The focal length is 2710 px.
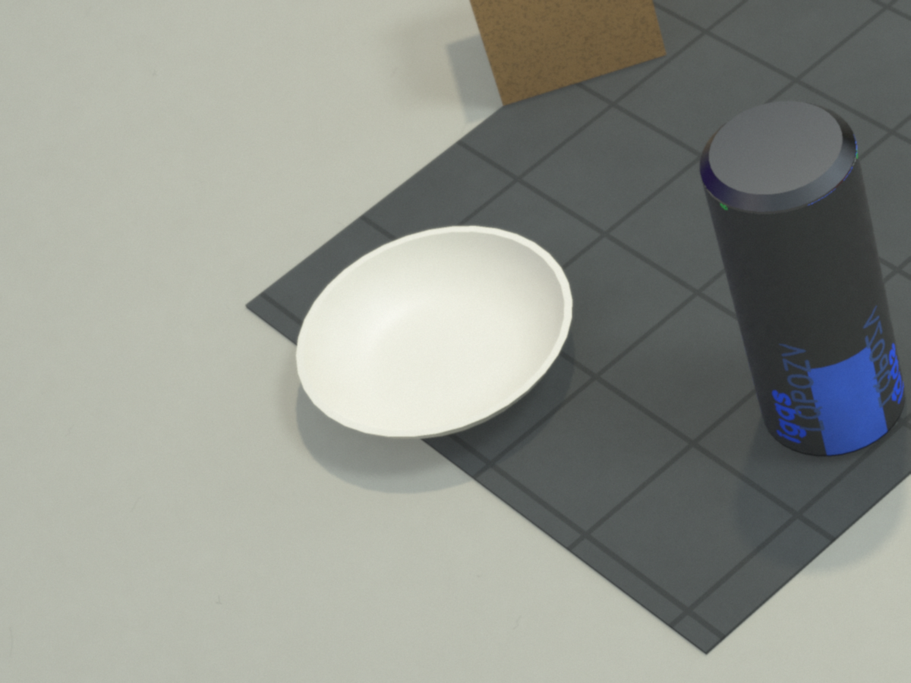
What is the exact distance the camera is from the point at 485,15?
1.128 metres

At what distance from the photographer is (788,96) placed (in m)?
1.123

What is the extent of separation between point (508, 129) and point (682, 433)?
199mm

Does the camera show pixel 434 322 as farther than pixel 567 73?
No

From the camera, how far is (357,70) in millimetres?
1208

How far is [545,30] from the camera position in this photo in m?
1.138

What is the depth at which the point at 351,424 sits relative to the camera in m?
1.026

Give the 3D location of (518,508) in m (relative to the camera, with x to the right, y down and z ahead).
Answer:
(0.024, 0.062, 1.006)

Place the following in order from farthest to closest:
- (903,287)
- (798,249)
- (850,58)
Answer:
1. (850,58)
2. (903,287)
3. (798,249)

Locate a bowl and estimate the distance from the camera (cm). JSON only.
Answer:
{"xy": [434, 332], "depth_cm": 107.4}

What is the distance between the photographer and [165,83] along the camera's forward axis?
1.236m

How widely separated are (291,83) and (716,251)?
0.240 metres

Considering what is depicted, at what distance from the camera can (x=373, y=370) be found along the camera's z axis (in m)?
1.068

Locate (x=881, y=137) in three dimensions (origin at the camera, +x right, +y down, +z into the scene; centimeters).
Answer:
(17.1, -8.2, 109.2)

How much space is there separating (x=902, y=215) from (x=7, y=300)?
0.382m

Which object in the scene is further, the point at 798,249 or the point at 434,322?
the point at 434,322

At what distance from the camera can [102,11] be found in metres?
1.286

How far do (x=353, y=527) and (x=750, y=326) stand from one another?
0.178 m
